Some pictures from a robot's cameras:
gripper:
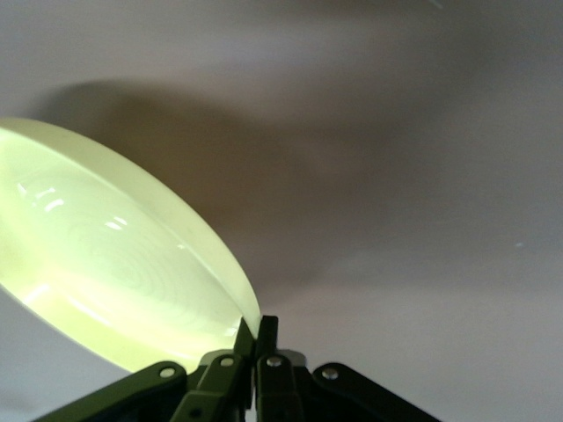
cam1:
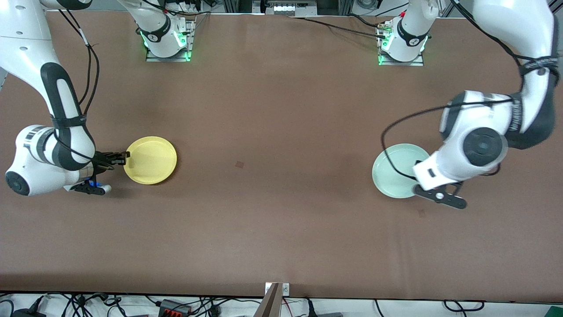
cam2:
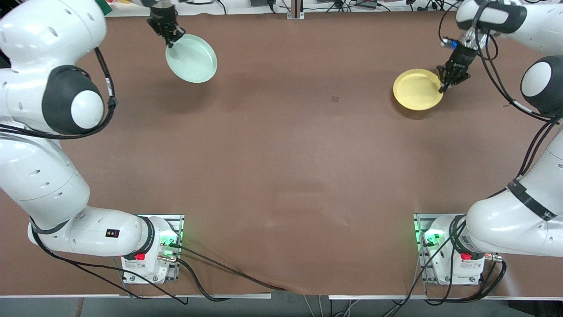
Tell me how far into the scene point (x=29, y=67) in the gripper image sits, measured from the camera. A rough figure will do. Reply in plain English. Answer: The range from the camera to point (x=29, y=67) in the gripper image is 17 centimetres.
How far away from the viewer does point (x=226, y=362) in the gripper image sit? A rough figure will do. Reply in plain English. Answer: The range from the camera to point (x=226, y=362) in the gripper image is 12 centimetres.
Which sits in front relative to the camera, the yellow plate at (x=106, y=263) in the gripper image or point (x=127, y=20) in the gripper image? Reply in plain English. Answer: Between the yellow plate at (x=106, y=263) in the gripper image and point (x=127, y=20) in the gripper image, the one more in the foreground is point (x=127, y=20) in the gripper image.
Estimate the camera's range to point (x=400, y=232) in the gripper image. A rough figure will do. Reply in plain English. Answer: Relative to the camera, point (x=400, y=232) in the gripper image sits at a depth of 20 centimetres.
